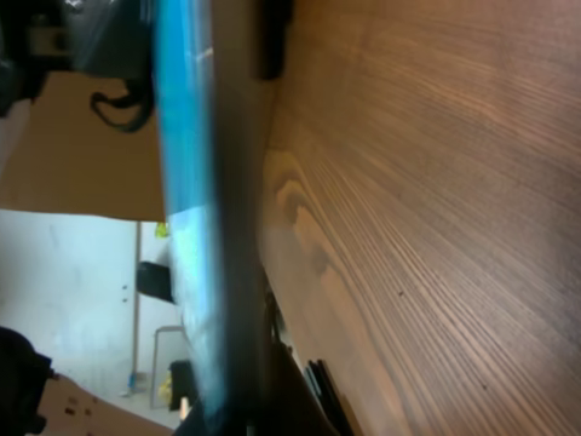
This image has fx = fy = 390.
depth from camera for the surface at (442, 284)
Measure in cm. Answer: 32.9cm or so.
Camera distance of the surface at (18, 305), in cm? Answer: 215.2cm.
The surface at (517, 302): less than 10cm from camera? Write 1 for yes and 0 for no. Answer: 0
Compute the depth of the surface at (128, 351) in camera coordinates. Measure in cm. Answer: Roughly 253.7cm from the viewpoint.
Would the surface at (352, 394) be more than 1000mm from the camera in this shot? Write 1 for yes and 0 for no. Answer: 0
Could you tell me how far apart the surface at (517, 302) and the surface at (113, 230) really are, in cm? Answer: It's about 225.1cm.
